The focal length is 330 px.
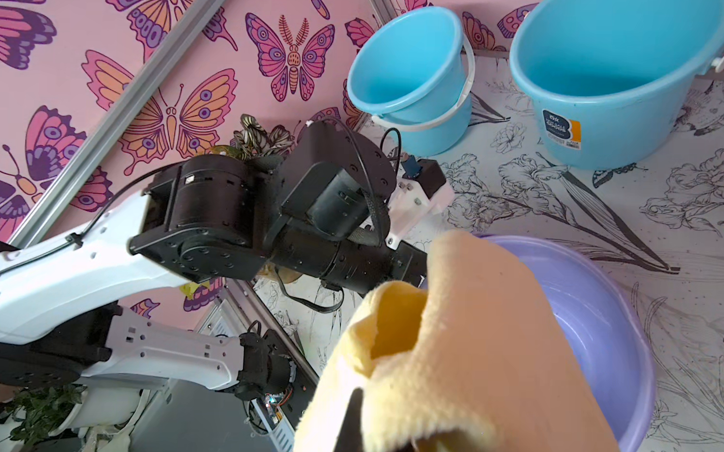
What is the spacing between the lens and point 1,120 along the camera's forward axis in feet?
1.64

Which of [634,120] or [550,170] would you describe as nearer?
[634,120]

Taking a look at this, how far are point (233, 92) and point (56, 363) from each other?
528 mm

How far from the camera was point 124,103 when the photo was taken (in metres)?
0.57

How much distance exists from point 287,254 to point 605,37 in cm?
51.5

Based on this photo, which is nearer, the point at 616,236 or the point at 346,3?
the point at 616,236

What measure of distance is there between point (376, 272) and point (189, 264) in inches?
5.91

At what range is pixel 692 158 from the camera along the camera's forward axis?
43.1 centimetres

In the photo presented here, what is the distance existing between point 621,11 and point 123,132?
79.3 cm

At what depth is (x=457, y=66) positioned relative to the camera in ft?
1.70

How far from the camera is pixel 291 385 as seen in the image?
0.61 m

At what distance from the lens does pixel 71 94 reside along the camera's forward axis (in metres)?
0.54

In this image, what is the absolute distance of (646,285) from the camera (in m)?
0.40

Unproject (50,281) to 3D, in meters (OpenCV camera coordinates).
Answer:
(-0.225, 0.037, 0.243)

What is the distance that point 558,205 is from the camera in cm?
49.8

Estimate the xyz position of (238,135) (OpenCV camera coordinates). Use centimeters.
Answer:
(-26.5, -18.1, 70.8)

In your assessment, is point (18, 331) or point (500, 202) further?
point (500, 202)

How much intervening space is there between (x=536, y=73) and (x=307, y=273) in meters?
0.43

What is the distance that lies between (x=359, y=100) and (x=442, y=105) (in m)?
0.14

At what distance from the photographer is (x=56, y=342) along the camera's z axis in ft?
1.01

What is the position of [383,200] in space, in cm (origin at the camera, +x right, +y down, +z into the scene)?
(1.5, -1.7, 23.0)

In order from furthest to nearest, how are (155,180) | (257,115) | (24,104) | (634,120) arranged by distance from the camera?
(257,115)
(24,104)
(634,120)
(155,180)

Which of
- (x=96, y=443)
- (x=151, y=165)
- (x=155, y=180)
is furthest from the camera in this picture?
(x=96, y=443)
